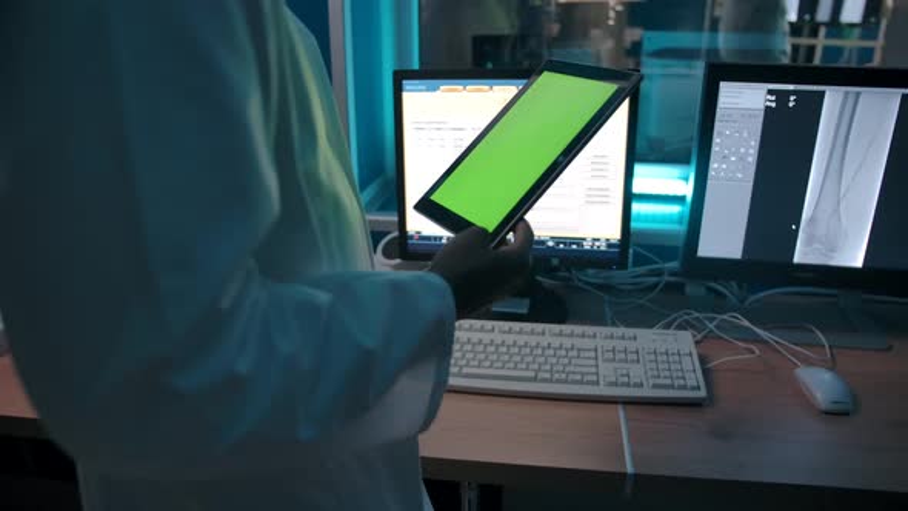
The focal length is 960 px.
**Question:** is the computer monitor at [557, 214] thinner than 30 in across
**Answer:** Yes

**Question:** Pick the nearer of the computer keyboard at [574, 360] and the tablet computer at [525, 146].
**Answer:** The tablet computer

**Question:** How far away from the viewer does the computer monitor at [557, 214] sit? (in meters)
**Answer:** 1.531 m

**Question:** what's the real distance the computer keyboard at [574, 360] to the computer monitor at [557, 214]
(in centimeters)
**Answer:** 28.0 cm

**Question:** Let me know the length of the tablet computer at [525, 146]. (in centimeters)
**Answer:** 27.5 cm

